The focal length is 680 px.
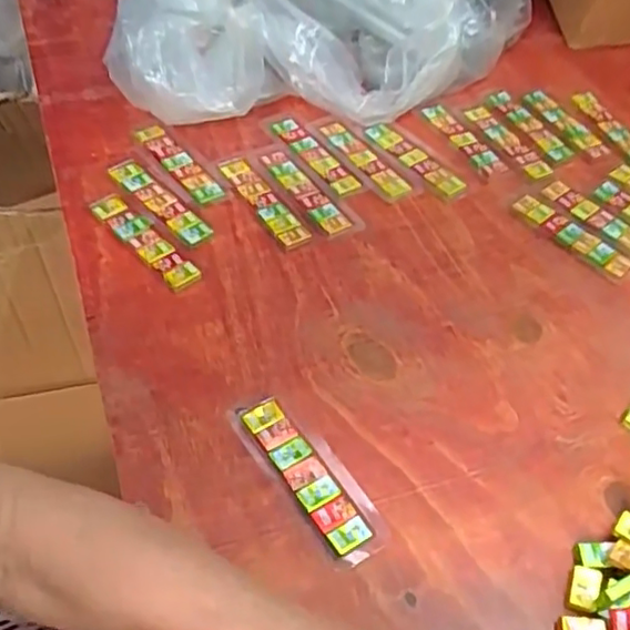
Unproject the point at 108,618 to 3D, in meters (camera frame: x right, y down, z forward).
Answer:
(-0.097, 0.144, 0.317)

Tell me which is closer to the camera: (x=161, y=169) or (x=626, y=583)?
(x=626, y=583)

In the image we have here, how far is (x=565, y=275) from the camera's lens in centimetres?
57.6

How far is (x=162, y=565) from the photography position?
317 millimetres

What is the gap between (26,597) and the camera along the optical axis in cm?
31.8

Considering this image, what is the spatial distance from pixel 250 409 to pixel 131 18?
0.408 m

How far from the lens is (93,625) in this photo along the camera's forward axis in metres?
0.321

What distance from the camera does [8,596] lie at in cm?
31.8

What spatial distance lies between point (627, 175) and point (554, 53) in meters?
0.244

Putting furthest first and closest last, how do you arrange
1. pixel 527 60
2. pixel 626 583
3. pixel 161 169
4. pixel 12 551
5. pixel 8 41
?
pixel 8 41 → pixel 527 60 → pixel 161 169 → pixel 626 583 → pixel 12 551

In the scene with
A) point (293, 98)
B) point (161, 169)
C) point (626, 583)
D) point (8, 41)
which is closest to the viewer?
point (626, 583)

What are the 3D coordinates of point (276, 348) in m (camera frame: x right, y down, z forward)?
(-0.028, 0.027, 0.518)

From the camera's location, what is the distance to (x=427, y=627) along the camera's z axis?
38.2 centimetres

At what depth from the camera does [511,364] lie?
515mm

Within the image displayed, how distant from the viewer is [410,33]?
0.693 m

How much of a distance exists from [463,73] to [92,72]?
380 mm

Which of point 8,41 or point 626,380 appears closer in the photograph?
point 626,380

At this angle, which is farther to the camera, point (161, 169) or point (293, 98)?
point (293, 98)

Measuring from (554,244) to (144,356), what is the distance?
0.360 meters

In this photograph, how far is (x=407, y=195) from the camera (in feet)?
2.095

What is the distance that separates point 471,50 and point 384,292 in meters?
0.331

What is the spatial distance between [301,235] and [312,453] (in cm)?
21.5

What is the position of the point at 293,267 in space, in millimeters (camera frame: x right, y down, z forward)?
(-17, -37, 572)
